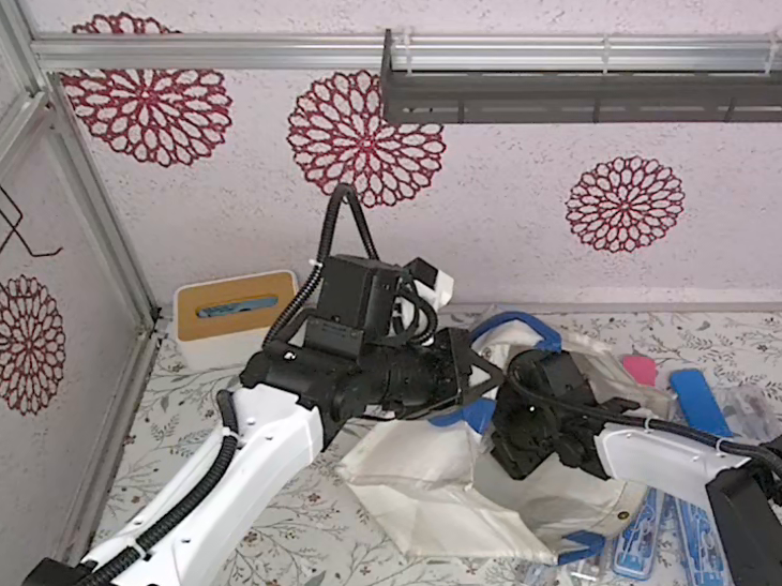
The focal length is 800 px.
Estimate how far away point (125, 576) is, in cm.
46.0
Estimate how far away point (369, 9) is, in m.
0.926
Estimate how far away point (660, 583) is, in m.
0.954
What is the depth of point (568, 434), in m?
0.824
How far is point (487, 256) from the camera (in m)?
1.216
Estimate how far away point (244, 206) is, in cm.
114.1
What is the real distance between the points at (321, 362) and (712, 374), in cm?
71.9
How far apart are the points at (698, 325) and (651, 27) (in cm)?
45.4
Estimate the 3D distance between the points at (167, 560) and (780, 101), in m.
0.813
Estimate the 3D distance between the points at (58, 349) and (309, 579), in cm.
45.7
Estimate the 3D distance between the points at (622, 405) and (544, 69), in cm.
42.0
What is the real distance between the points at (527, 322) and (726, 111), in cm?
33.0
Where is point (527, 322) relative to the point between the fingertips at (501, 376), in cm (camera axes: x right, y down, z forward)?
2.9, -5.8, 4.9
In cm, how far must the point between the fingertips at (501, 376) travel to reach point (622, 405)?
12.7
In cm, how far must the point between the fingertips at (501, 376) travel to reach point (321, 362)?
25.1
